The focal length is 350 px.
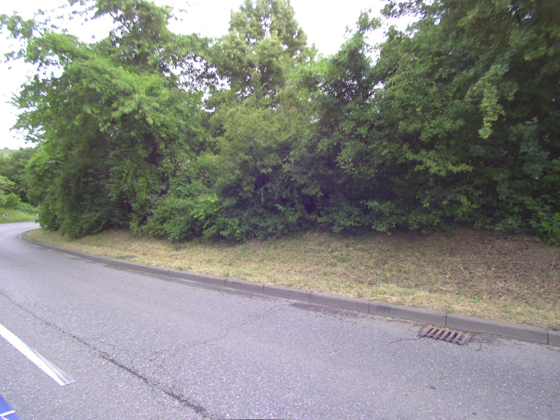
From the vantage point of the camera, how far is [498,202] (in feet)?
21.8

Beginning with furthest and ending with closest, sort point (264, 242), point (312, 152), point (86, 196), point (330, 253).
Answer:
point (86, 196) → point (264, 242) → point (312, 152) → point (330, 253)

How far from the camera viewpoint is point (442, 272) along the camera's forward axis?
6337mm

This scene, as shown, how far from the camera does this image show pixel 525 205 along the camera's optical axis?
656cm

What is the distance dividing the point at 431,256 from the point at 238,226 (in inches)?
199

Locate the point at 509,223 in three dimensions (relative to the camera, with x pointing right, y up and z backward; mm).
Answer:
(4200, -240, -6745)

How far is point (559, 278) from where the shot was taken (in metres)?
5.49

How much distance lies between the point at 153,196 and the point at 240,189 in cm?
403

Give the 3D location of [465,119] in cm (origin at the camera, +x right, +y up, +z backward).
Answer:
(292, 139, -573)

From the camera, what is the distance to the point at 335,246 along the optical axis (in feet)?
26.5

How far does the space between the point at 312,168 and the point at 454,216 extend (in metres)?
3.23

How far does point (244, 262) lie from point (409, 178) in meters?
4.32

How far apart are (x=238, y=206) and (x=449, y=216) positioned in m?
5.68

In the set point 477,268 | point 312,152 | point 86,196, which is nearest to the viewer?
point 477,268

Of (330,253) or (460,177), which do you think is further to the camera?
(330,253)

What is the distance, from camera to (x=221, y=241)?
10.4 m

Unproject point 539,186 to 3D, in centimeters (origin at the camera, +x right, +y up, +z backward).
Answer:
(441, 40, -630)

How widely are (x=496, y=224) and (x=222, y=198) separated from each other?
23.4 feet

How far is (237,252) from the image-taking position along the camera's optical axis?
9.42 meters

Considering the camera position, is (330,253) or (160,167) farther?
(160,167)

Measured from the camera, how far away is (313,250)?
27.3 feet

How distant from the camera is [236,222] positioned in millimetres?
9822
